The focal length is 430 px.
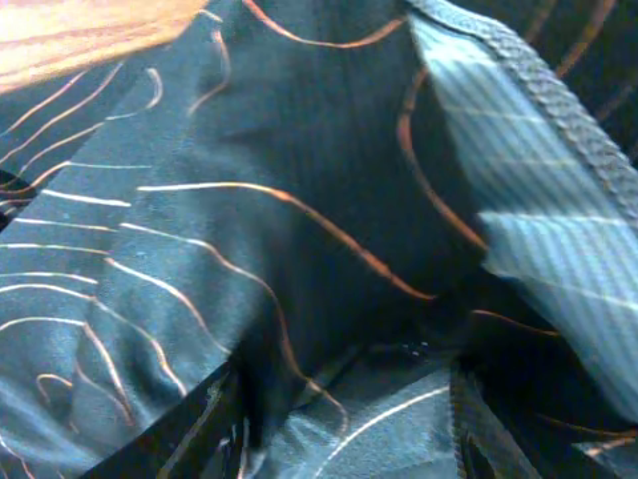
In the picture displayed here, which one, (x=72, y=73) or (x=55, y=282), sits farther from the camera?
(x=72, y=73)

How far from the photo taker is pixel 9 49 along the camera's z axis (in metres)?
0.162

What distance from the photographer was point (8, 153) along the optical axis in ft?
0.528

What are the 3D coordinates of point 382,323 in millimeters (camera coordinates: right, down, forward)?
(14, 18, 93)

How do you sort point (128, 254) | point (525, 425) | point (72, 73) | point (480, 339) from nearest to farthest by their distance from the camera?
point (525, 425) < point (480, 339) < point (128, 254) < point (72, 73)

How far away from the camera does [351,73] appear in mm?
91

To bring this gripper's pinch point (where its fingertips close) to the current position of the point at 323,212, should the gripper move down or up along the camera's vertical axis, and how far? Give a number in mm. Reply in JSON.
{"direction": "up", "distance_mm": 40}

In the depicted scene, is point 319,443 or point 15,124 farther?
point 15,124

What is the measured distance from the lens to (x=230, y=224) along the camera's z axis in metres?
0.098

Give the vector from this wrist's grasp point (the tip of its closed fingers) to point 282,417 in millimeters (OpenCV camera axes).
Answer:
(-14, 6, 5)

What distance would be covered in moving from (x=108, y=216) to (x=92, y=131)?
0.129ft

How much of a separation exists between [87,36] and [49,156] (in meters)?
0.042

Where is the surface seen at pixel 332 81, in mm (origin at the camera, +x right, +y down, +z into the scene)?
(3, -34, 92)

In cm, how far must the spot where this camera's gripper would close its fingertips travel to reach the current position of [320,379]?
0.6

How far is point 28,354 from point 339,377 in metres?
0.096

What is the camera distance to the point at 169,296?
103 millimetres

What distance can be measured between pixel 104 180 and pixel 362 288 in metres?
0.082

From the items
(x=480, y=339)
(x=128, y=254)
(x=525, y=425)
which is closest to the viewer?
(x=525, y=425)

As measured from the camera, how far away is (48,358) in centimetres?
12.8

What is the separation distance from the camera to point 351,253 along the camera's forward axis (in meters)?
0.091

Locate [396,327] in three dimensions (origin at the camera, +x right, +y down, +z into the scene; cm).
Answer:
(1.7, 1.9, 9.3)

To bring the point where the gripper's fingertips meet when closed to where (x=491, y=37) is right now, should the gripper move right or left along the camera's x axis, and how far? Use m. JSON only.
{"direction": "right", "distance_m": 0.027}

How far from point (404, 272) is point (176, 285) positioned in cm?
5.3

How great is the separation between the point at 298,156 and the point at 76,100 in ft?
0.322

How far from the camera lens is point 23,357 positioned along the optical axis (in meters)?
0.132

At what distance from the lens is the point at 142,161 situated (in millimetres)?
118
